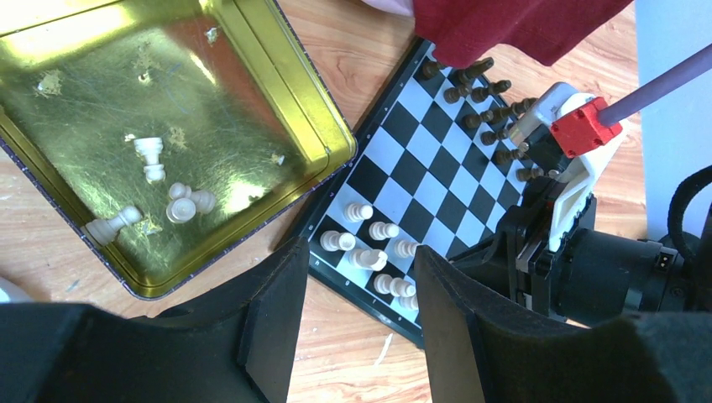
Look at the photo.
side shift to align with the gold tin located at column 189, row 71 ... 12.5 centimetres to the left.
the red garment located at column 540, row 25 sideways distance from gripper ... 11.9 centimetres to the right.
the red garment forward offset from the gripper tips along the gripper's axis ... 17.1 centimetres.
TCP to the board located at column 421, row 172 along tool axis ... 16.3 centimetres.
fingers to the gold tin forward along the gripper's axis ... 15.2 centimetres.
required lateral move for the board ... Right.
